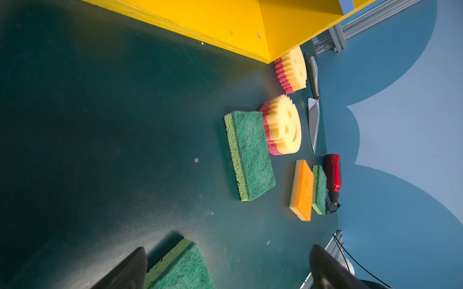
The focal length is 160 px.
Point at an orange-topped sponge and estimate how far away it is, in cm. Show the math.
Position in the image: (302, 183)
Edge pixels: (299, 218), (305, 161)
Size in pixels = √((305 - 299)² + (218 - 161)²) = 57 px
True size ≈ 12.3 cm
Distance from the camera = focal length × true size / size in pixels = 160 × 12.3 / 57 = 34.5 cm
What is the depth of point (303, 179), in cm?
36.7
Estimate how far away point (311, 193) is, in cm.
39.1
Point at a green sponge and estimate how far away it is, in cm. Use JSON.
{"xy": [245, 124], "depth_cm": 22.5}
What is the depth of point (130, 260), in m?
0.080
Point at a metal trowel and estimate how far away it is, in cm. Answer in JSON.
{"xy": [311, 63], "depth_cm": 51.0}
